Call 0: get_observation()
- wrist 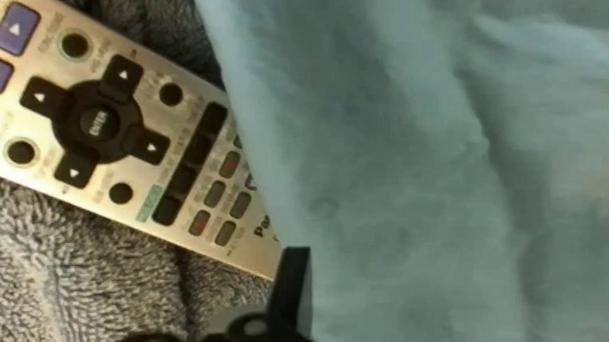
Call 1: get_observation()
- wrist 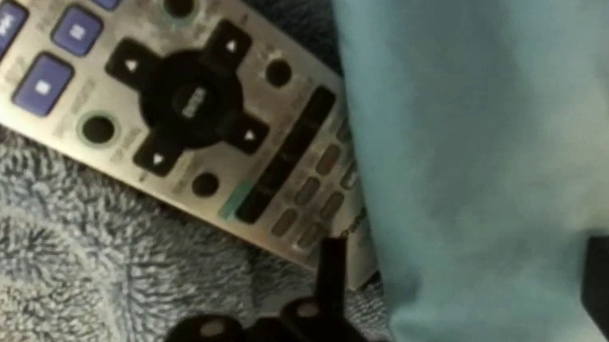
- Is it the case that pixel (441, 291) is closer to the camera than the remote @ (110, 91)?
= no
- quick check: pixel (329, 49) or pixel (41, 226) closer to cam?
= pixel (41, 226)
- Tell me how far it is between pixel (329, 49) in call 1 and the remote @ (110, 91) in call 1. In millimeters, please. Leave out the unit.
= 62
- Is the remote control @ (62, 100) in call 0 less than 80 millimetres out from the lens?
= no
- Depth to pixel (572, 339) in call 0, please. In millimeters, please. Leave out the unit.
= 207
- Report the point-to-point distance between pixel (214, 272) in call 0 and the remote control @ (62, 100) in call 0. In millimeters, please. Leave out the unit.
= 77
